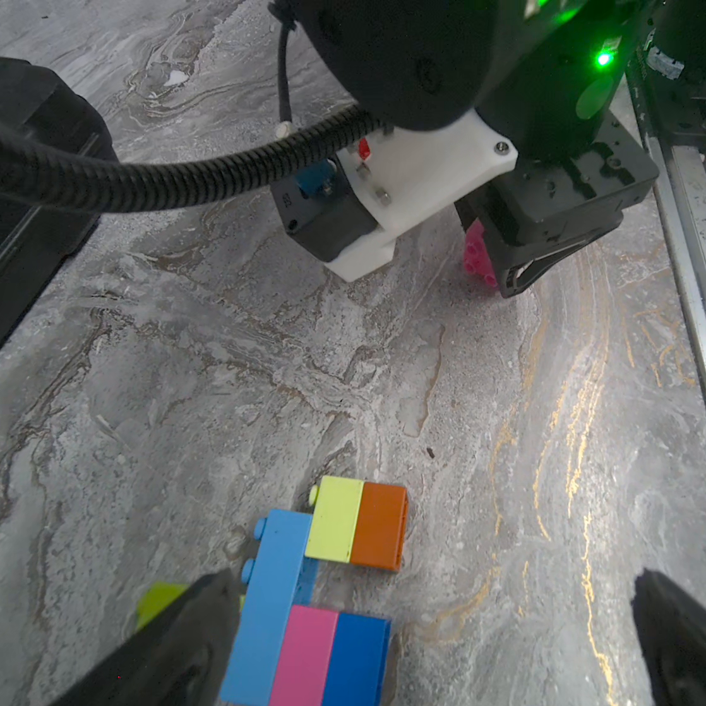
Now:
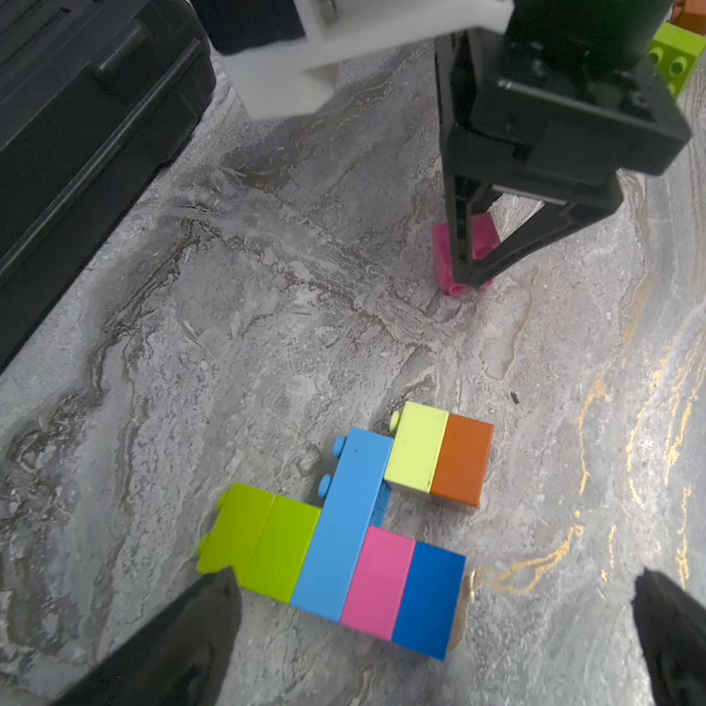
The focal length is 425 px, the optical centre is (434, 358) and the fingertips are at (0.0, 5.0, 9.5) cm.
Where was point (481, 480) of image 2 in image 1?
[401, 540]
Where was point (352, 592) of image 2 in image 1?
[279, 675]
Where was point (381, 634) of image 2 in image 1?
out of view
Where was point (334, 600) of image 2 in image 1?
[261, 687]
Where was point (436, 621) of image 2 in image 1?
[361, 689]
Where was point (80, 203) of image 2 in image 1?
out of view
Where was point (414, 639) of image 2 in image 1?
out of view
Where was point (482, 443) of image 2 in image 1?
[397, 506]
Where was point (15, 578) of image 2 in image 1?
out of view
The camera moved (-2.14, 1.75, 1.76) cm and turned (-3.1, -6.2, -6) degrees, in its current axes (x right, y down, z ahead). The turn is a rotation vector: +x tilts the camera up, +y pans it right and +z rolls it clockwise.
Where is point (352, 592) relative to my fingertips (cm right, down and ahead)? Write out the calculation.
Same point in image 1: (279, 675)
Lens distortion: small
Corrected for the turn = (279, 675) rotated by (3.1, 6.2, 6) degrees = (305, 616)
Shift in x = 305 - 352 = -47 px
Pixels from centre = 305 - 434 = -129 px
Depth = (focal length · move right - pixels from centre · move ahead) / shift = (425 · (-2.14) - (-129) · 1.76) / (-47) = (-909.5 - (-227.04)) / (-47) = -682.46 / (-47) = 14.5 cm
Right of the camera ≈ -2.8 cm
Down from the camera ≈ 7.5 cm
Offset = (right, down, depth) - fingertips = (-2.8, 7.5, 14.5) - (0.0, 5.0, 9.5) = (-2.8, 2.5, 5.0) cm
Would the fingertips close on that exact spot? no
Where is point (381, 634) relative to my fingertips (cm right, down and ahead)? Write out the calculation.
Same point in image 1: out of view, so can't triangulate
Estimated depth ≈ 14.6 cm
Right of the camera ≈ -1.9 cm
Down from the camera ≈ 8.9 cm
Offset = (right, down, depth) - fingertips = (-1.9, 8.9, 14.6) - (0.0, 5.0, 9.5) = (-1.9, 3.9, 5.1) cm
Would the fingertips close on that exact spot? no
